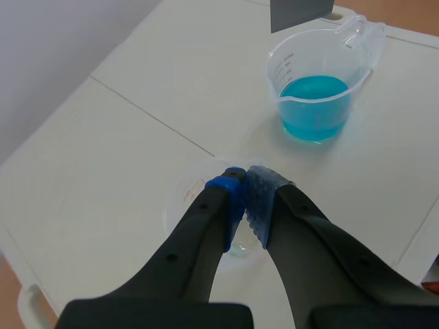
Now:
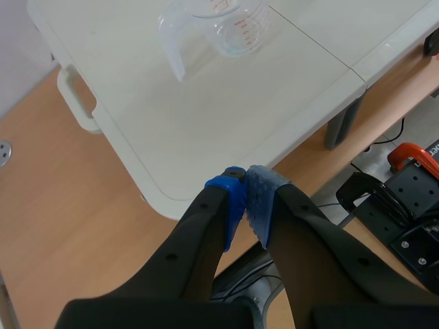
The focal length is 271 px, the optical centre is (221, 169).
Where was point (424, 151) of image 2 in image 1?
out of view
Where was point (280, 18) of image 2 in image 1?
hidden
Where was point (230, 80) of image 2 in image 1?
[245, 297]
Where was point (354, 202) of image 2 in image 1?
out of view
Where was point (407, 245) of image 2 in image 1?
out of view
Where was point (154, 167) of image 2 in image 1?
out of view
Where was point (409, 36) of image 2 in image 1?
out of view
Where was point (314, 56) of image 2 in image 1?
hidden
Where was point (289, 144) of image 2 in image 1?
out of view
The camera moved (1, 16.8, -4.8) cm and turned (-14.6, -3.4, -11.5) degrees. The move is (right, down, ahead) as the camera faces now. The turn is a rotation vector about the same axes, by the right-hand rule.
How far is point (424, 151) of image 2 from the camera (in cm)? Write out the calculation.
Same point in image 1: out of view, so can't triangulate
Depth by eye: about 42.0 cm
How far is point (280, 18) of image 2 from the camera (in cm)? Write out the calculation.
Same point in image 1: hidden, so can't triangulate
Depth by eye: about 33.1 cm
